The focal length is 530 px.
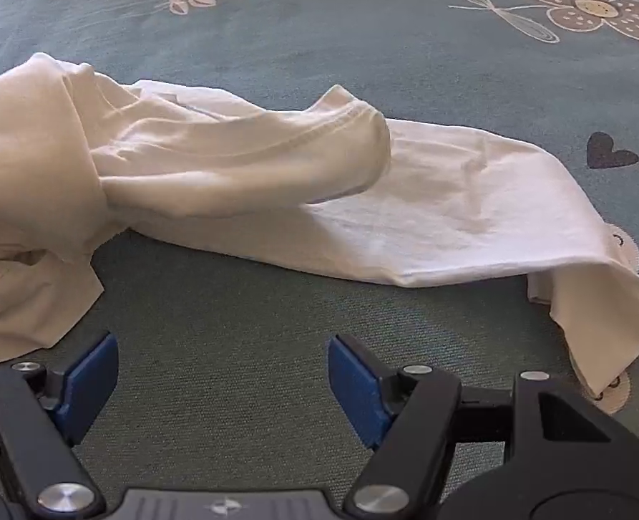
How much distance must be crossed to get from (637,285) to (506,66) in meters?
0.229

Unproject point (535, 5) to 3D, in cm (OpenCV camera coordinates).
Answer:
(22.2, -23.9, 45.0)

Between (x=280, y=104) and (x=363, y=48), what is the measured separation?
3.88 inches

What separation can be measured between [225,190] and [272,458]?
111mm

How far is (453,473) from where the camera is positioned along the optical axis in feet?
0.601

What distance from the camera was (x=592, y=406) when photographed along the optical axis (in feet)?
0.271

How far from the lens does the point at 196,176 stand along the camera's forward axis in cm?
18.0

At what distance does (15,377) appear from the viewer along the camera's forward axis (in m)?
0.083

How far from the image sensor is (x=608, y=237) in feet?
0.750

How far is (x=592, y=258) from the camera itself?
8.34 inches

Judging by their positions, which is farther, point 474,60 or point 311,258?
point 474,60

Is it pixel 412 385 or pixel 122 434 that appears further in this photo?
pixel 122 434

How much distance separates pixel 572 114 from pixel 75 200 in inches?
12.66

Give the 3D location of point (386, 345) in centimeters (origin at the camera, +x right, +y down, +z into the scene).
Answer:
(3.1, 3.9, 24.0)

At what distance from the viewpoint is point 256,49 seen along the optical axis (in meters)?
0.409

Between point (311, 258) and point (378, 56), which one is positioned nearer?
point (311, 258)

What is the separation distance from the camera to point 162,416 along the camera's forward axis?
0.221 meters

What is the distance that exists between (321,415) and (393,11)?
366mm

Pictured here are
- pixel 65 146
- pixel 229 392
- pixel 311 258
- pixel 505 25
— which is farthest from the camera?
pixel 505 25

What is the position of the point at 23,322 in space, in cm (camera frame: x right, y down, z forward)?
(-14.3, 3.3, 23.0)

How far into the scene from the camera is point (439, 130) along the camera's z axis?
0.308 metres

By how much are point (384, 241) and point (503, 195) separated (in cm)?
7.0

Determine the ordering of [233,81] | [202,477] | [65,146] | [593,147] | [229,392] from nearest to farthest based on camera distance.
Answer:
[65,146]
[202,477]
[229,392]
[593,147]
[233,81]
